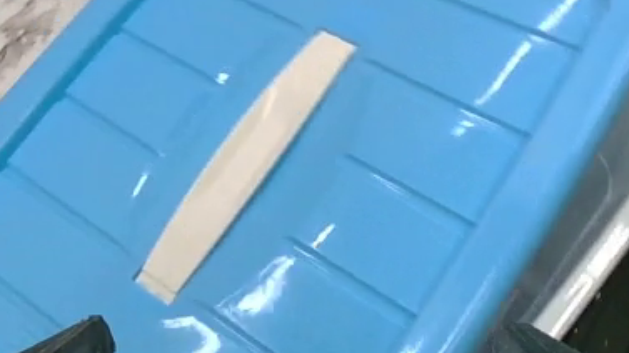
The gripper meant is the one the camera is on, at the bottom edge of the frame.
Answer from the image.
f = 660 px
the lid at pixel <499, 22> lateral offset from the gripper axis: right by 8 cm
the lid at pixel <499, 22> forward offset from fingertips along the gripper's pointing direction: 17 cm
